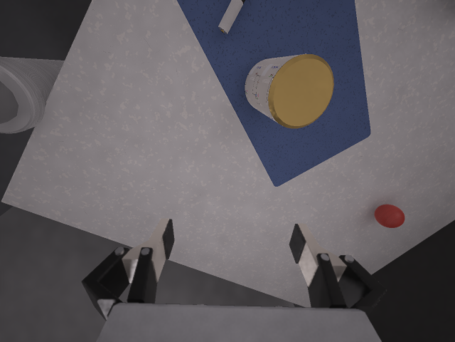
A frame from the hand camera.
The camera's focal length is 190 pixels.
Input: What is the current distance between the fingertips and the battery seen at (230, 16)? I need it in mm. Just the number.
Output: 254
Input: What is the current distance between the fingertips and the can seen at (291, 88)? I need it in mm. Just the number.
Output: 152
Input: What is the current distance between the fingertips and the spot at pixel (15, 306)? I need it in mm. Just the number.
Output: 414
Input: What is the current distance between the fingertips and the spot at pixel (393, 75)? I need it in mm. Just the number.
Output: 389
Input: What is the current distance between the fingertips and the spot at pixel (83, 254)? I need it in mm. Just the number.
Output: 447
